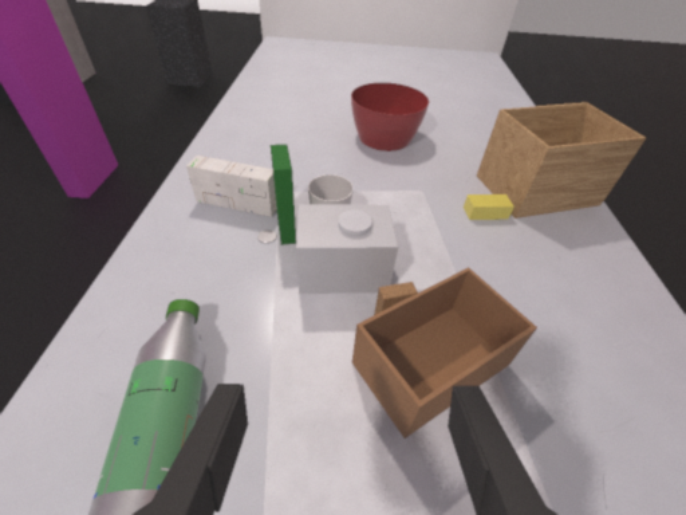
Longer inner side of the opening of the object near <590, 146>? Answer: roughly 146mm
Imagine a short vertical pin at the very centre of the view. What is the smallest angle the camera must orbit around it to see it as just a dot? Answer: roughly 45°
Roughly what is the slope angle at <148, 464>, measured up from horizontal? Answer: roughly 22°
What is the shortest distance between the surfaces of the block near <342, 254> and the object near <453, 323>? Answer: roughly 53mm
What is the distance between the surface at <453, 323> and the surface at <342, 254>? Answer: roughly 144mm
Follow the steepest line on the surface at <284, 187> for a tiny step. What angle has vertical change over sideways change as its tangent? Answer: roughly 90°
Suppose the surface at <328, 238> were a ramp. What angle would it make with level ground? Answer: roughly 0°
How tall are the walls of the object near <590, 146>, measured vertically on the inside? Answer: roughly 110mm
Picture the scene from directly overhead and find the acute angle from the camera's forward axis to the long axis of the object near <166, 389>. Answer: roughly 9°
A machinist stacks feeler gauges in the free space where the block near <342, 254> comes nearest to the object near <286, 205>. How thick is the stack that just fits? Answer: roughly 13mm
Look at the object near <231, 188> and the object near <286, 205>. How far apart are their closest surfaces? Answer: roughly 8mm
